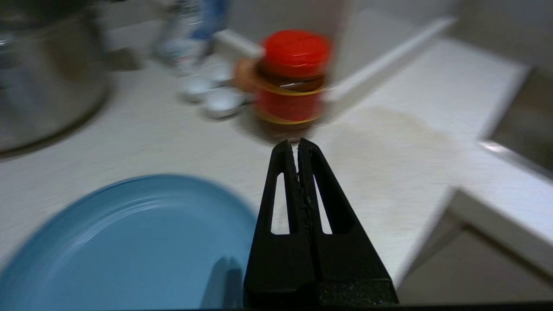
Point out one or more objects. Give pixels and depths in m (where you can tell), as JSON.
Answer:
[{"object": "light-blue plate", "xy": [125, 242]}, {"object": "steel pot", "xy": [48, 90]}, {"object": "red-lidded jar", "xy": [293, 82], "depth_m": 0.284}]

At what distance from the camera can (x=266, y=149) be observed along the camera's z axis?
1.085 ft

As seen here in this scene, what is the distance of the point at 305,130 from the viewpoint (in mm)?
340

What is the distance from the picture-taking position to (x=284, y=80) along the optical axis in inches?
11.25

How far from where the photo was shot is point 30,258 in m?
0.223
